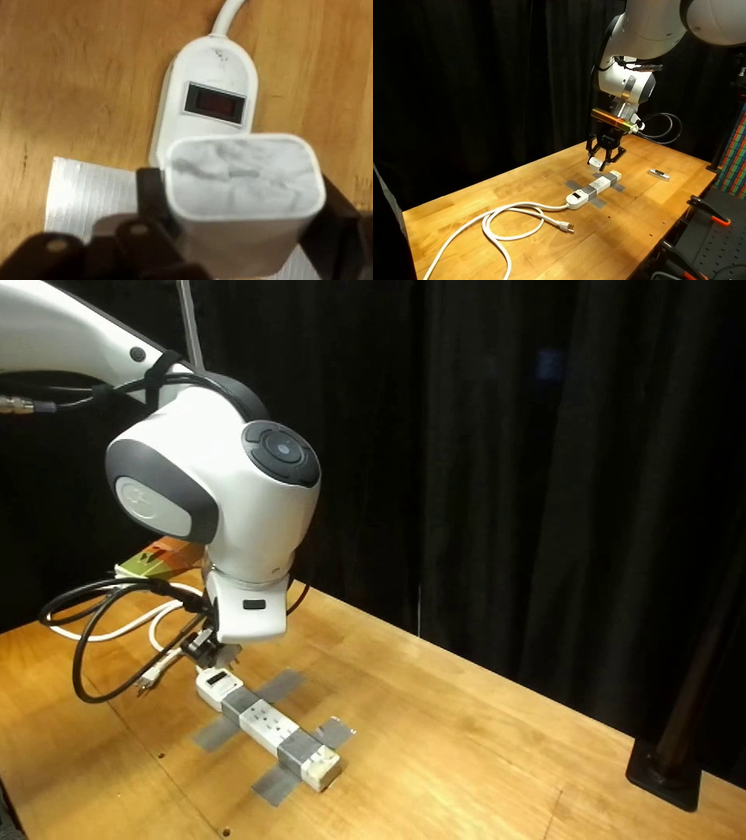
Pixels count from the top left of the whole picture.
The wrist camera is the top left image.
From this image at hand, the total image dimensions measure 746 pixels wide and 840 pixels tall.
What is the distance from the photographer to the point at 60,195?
28.2 cm

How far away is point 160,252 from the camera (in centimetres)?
11.2

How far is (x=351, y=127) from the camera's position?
1.097ft

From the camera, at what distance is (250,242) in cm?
14.4

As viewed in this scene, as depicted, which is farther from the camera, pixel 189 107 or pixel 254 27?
pixel 254 27

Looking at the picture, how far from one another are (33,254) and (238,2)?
0.238m

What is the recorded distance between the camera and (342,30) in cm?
34.5

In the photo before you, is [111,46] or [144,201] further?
[111,46]

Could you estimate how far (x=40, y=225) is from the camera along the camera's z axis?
276mm

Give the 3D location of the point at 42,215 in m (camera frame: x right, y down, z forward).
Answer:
(-0.080, 0.042, 0.277)

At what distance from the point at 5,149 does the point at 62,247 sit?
0.184 meters

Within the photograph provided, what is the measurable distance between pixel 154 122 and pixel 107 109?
0.029m

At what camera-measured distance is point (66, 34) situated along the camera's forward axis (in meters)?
0.299

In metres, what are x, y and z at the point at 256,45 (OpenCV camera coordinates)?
(0.043, -0.058, 0.328)

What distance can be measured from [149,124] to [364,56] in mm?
150

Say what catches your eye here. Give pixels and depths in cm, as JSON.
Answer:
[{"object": "white plug-in charger", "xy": [246, 178], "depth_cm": 14.1}]

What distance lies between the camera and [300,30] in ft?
1.107

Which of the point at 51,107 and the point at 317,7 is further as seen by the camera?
the point at 317,7
